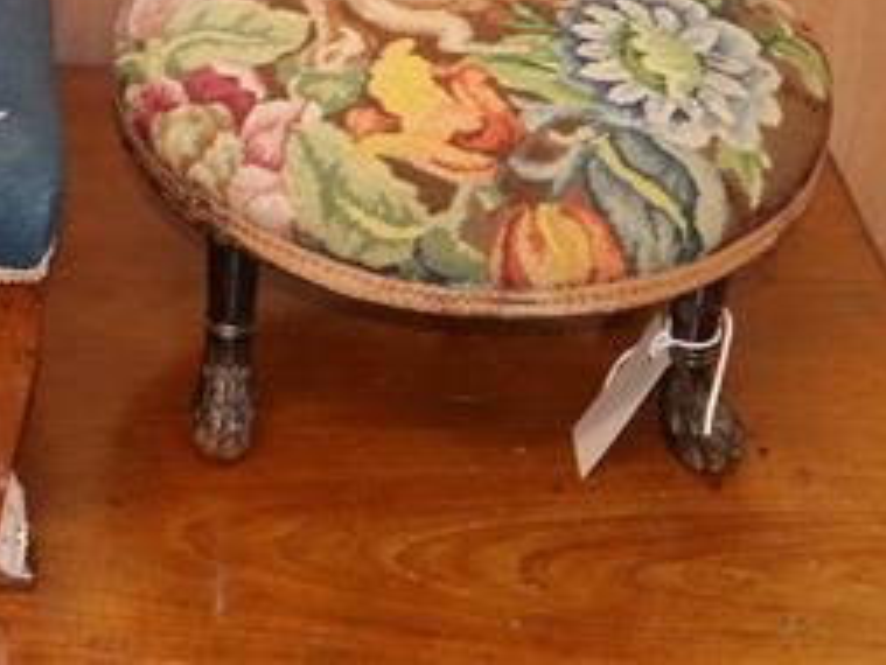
What's the distance from my viewpoint to the tag on table located at (621, 397)?
Approximately 5.4 ft.
Please report the distance between the lens and the spot at (726, 477).
About 5.4 ft from the camera.
Please report the distance between the lens and the spot at (432, 187).
Estimated at 5.0 ft.
What's the z-distance of the spot at (432, 467) from the camera?
Its depth is about 5.5 ft.
Camera-to-spot at (316, 236) range?
It's roughly 5.0 ft from the lens.
